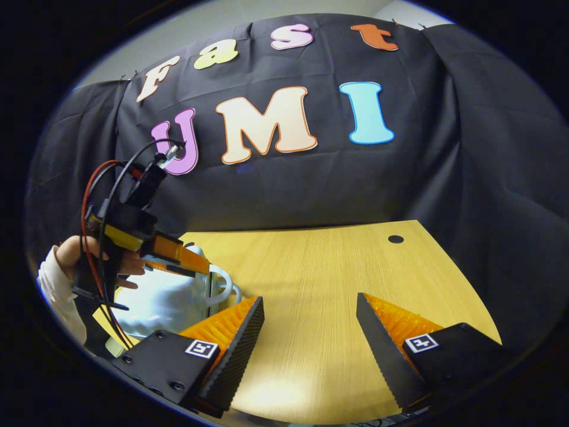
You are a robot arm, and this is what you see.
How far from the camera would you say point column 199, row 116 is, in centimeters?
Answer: approx. 67 centimetres
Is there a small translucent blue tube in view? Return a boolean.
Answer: false
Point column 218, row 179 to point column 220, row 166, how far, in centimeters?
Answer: approx. 6 centimetres
